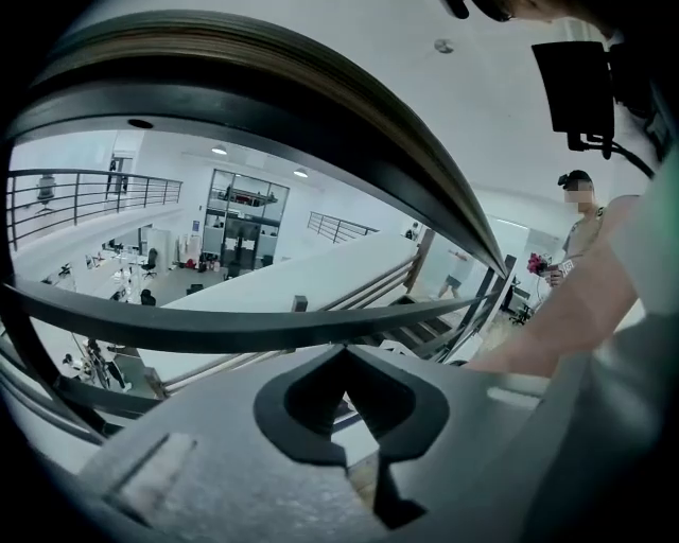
Q1. What's the camera's distance to the surface at column 226, row 171, in m? Leave out the unit.
A1. 5.10

Q2. How far apart, point to point, are the surface at column 261, row 286 and the surface at column 288, row 174, in m? Leave out the unit.
A2. 6.14

Q3. What's the 3D distance the surface at column 326, row 298 to the surface at column 310, row 280, in m? Leave out the unit.
A3. 0.36

Q4. What is the direct line distance between the surface at column 234, row 269 and the surface at column 226, row 171, in m? Leave out the unit.
A4. 4.07

Q5. So which is further, the surface at column 310, row 280 or the surface at column 204, row 197?
A5. surface at column 204, row 197

Q6. Camera distance of the surface at column 326, row 298, in m? Leave out the unit.
A6. 2.07

Q7. Say how much deeper the surface at column 234, row 269 sits than the surface at column 261, row 286. (Unit: m) Leave out the unit.
A7. 3.76

Q8. In this picture, how far from the camera is the surface at column 288, row 174, in m? Leave out the unit.
A8. 5.98

